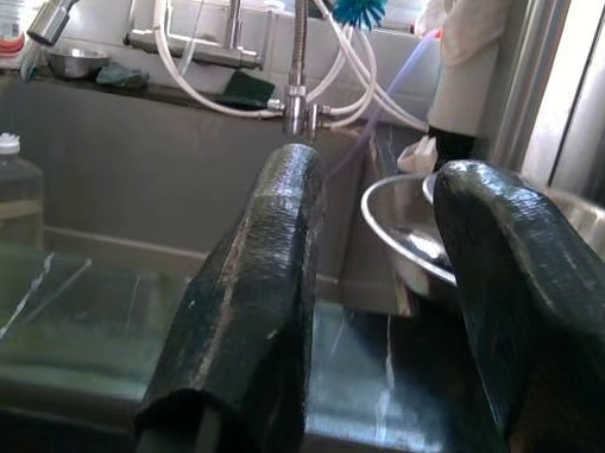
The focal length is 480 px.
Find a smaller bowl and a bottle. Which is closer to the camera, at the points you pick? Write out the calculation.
Smaller bowl: at (68, 61), depth ≈ 63.7 cm
Bottle: at (5, 186), depth ≈ 57.1 cm
Comparison: 57.1 < 63.7
Closer to the camera: bottle
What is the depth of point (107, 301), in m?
0.20
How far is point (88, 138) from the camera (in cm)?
65.1
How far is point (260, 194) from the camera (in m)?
0.08
